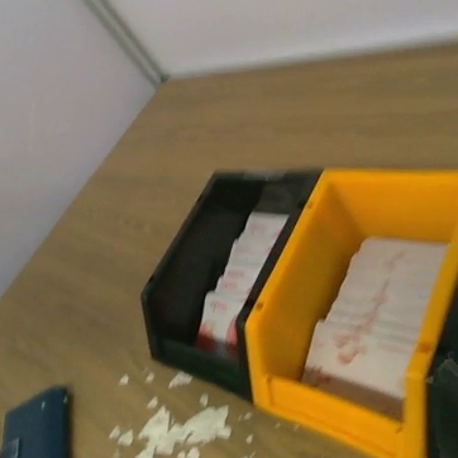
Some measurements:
To pick up the orange bin, how wide is it across, in centimeters? Just the number. -> 11.7
In terms of depth, which comes first from the camera: the orange bin or the wallet? -> orange bin
real length of the orange bin, in centimeters? Just the number. -> 18.2
